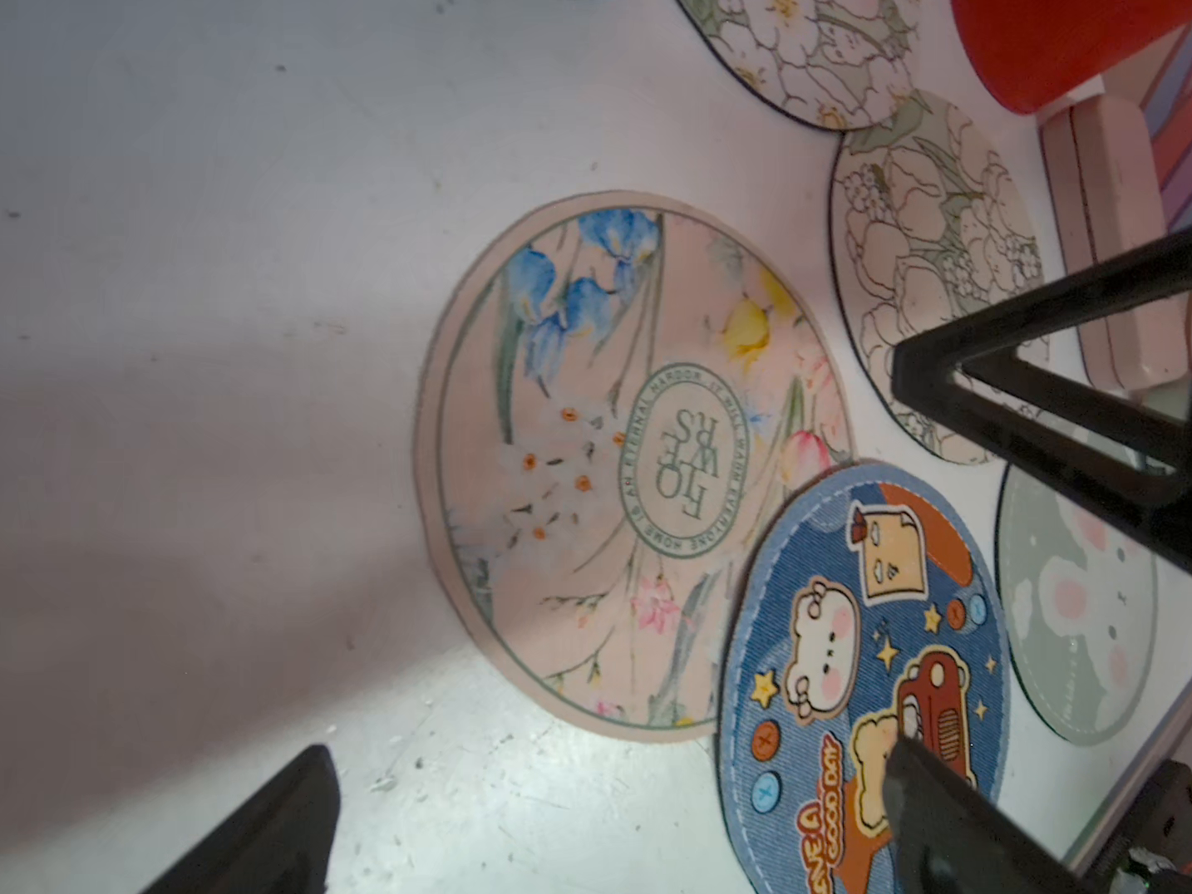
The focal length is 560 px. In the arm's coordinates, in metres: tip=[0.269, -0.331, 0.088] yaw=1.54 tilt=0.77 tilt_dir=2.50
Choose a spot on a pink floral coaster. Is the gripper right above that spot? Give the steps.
Pink floral coaster: pixel (632, 415)
Going straight down, the gripper lands at: (478, 683)
Gap right in the picture ≈ 0.051 m
Gap up in the picture ≈ 0.078 m
Picture right, in the arm's axes = (cos(yaw), sin(yaw)) = (cos(1.54), sin(1.54)) = (0.031, 1.000)
Picture up, in the arm's axes = (-sin(yaw), cos(yaw)) = (-1.000, 0.031)
Move = gap right × picture right + gap up × picture up = 0.051 × (0.031, 1.000) + 0.078 × (-1.000, 0.031) = (-0.076, 0.053) m
Goal = tip + move = (0.269, -0.331) + (-0.076, 0.053) = (0.193, -0.278) m
Length of the move = √((-0.076)² + 0.053²) = 0.093 m
Lined up (within 0.02 m)? 0.093 ≥ 0.02, so no
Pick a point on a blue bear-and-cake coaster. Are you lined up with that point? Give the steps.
Blue bear-and-cake coaster: pixel (865, 657)
Going straight down, the gripper lands at: (478, 683)
Gap right in the picture ≈ 0.161 m
Gap up in the picture ≈ -0.007 m (measured parallel to the ground, though from here the point appears above the landing spot)
Picture right, in the arm's axes = (cos(yaw), sin(yaw)) = (cos(1.54), sin(1.54)) = (0.031, 1.000)
Picture up, in the arm's axes = (-sin(yaw), cos(yaw)) = (-1.000, 0.031)
Move = gap right × picture right + gap up × picture up = 0.161 × (0.031, 1.000) + (-0.007) × (-1.000, 0.031) = (0.012, 0.161) m
Goal = tip + move = (0.269, -0.331) + (0.012, 0.161) = (0.281, -0.170) m
Length of the move = √(0.012² + 0.161²) = 0.161 m
Lined up (within 0.02 m)? 0.161 ≥ 0.02, so no
